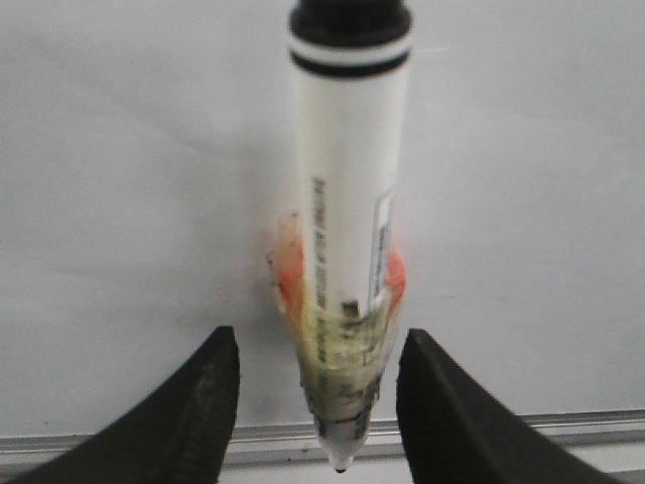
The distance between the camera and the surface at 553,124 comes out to 3.9 inches.
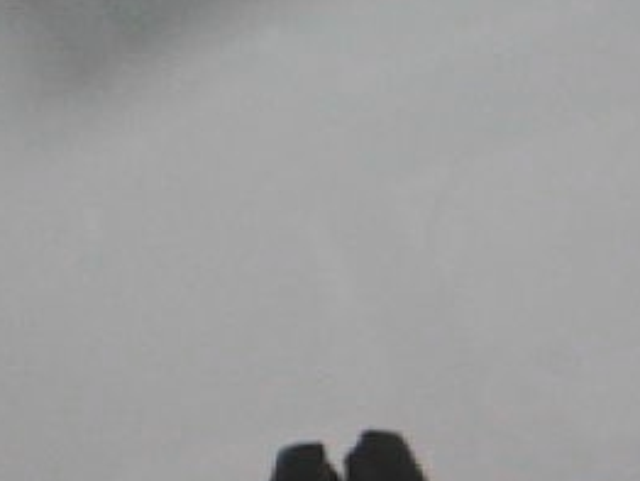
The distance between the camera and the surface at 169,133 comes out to 11.5 inches.
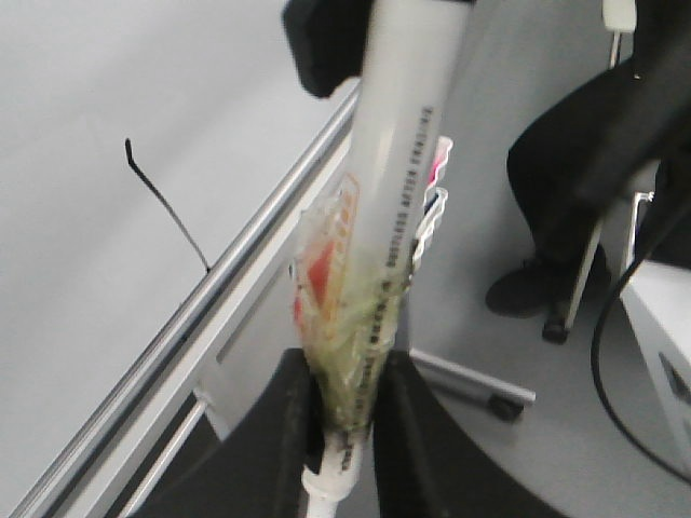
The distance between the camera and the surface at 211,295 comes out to 15.5 inches.
